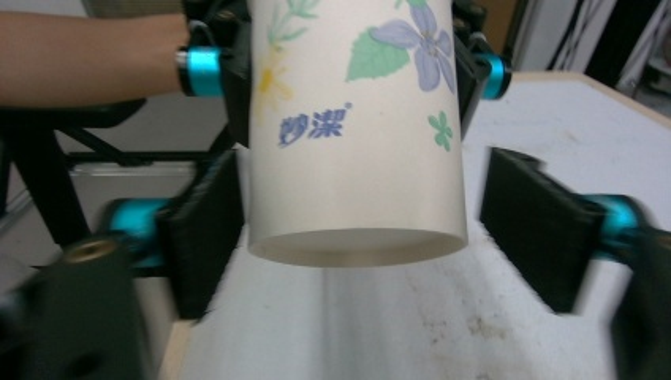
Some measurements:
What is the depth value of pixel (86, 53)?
Roughly 0.284 meters.
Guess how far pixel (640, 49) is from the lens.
Roughly 1.148 meters.
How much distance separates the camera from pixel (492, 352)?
Roughly 0.194 meters.
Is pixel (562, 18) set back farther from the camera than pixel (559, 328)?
Yes.
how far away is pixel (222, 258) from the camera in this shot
Roughly 0.088 meters.
